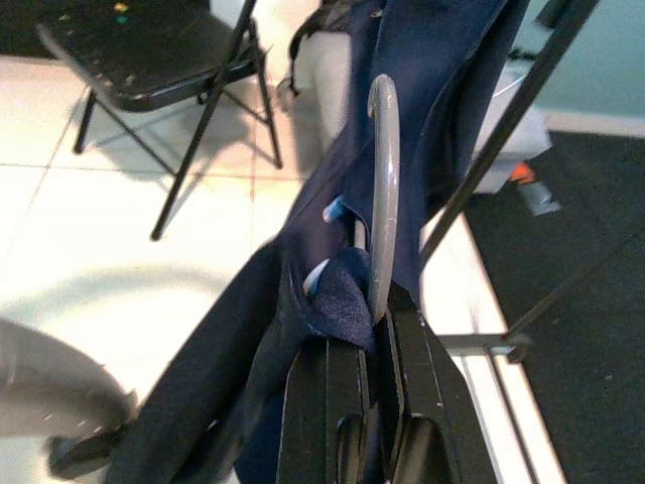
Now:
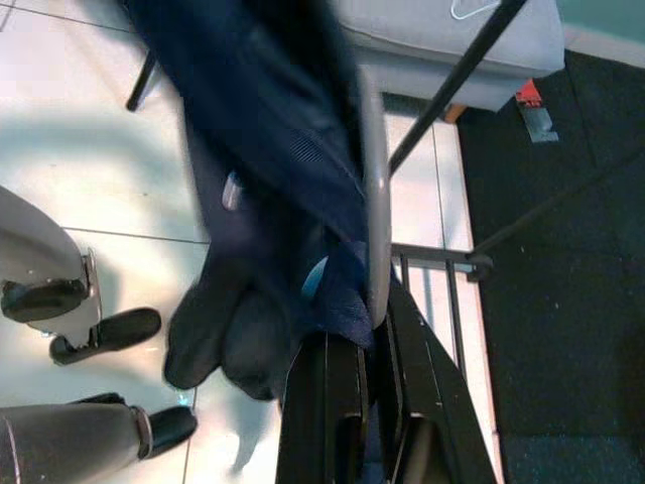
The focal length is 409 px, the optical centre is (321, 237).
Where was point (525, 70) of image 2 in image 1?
[516, 154]
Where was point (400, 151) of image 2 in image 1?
[427, 249]
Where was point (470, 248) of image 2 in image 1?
[504, 329]
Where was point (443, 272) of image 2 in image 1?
[483, 358]
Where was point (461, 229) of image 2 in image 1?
[490, 312]
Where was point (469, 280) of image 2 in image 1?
[511, 362]
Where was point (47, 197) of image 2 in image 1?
[80, 337]
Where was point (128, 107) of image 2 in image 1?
[153, 237]
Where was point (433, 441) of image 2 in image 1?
on the gripper
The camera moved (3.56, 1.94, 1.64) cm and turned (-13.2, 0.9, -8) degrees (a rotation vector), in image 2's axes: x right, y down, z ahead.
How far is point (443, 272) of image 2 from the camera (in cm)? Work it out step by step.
Same point in image 1: (483, 358)
Lens distortion: small
Without the rotation = (483, 358) rotated by (13.2, -0.9, 8) degrees = (457, 280)
Disparity in x = 457 - 443 = 14 px
Pixels from centre = 457 - 321 = 136 px
Depth = (focal length * move right - pixels from centre * move ahead) / disparity = (409 * 3.56 - 136 * 1.64) / 14 = (1456.04 - 223.04) / 14 = 1233 / 14 = 88.1 cm
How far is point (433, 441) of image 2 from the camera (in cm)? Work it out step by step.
Same point in image 1: it moves with the camera, so can't triangulate
Depth by eye ≈ 6.4 cm
